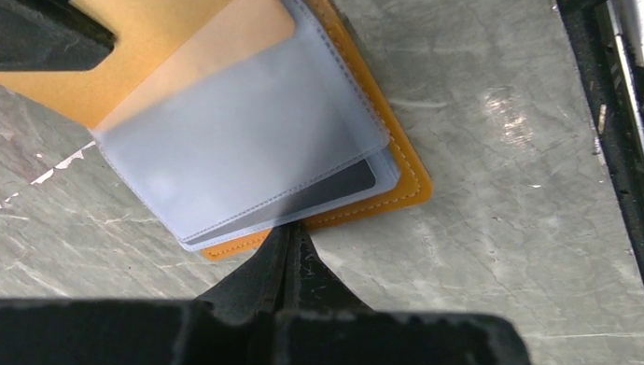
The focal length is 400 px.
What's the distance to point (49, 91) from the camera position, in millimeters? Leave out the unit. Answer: 116
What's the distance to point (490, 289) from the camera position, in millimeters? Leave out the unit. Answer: 144
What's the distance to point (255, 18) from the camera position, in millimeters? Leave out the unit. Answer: 95
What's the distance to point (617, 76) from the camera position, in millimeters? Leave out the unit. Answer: 92
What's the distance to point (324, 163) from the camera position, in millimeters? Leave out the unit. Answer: 114
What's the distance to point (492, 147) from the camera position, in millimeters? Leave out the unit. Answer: 111
